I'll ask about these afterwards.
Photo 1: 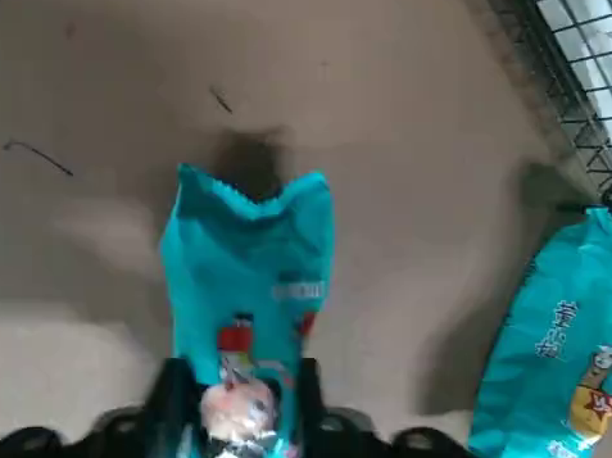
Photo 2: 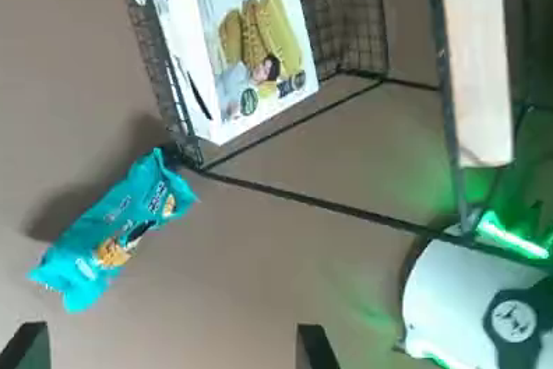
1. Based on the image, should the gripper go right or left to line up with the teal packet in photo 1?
Right.
